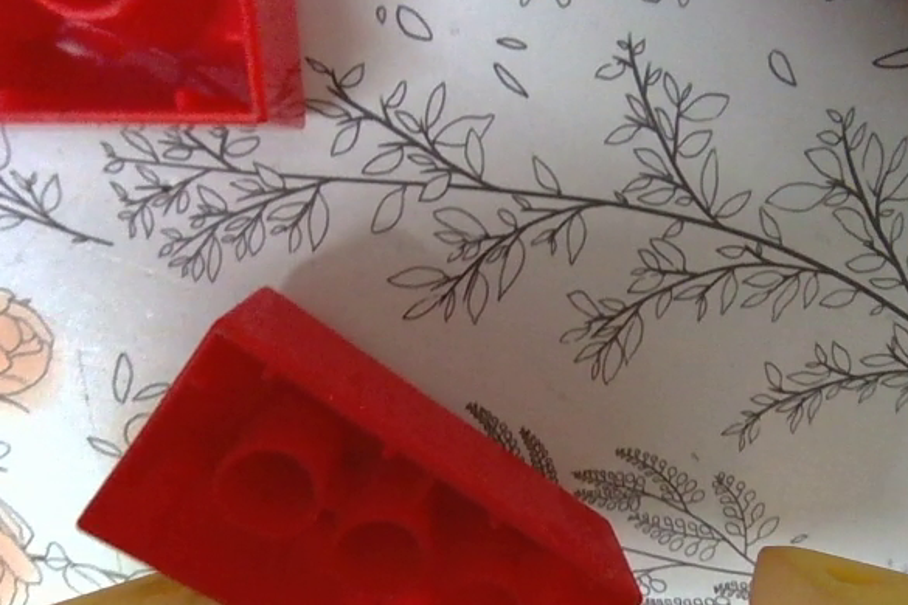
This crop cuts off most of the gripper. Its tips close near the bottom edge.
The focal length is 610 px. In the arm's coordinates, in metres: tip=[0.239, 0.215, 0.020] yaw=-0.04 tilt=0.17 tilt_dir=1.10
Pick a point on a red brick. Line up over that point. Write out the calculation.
Red brick: pixel (357, 553)
Spot straight below the gripper: (508, 580)
Offset right in the picture ≈ -0.021 m
Offset up in the picture ≈ 0.014 m
Picture right, in the arm's axes = (cos(yaw), sin(yaw)) = (cos(-0.04), sin(-0.04)) = (0.999, -0.040)
Picture up, in the arm's axes = (-sin(yaw), cos(yaw)) = (0.040, 0.999)
Move = offset right × picture right + offset up × picture up = -0.021 × (0.999, -0.040) + 0.014 × (0.040, 0.999) = (-0.020, 0.015) m
Goal = tip + move = (0.239, 0.215) + (-0.020, 0.015) = (0.219, 0.230) m
Length of the move = √((-0.020)² + 0.015²) = 0.025 m
Already lined up (within 0.02 m)? 0.025 ≥ 0.02, so no
